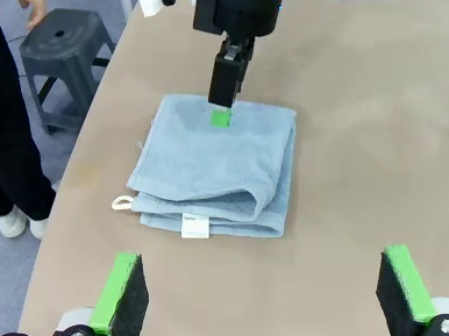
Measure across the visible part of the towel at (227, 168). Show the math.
Actual size ~ 19.1 cm
Edge pixels: (140, 158), (291, 176)
Size in pixels = sqrt((291 - 140)**2 + (176 - 158)**2) = 152 px
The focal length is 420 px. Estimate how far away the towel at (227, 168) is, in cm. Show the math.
Depth = focal length * actual size / size in pixels = 420 * 19.1 / 152 = 52.8 cm
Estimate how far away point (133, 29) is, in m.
0.667
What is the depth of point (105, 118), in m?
0.558
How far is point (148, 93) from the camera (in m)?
0.585
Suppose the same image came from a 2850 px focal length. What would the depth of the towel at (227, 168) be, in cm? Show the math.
Depth = focal length * actual size / size in pixels = 2850 * 19.1 / 152 = 358.1 cm
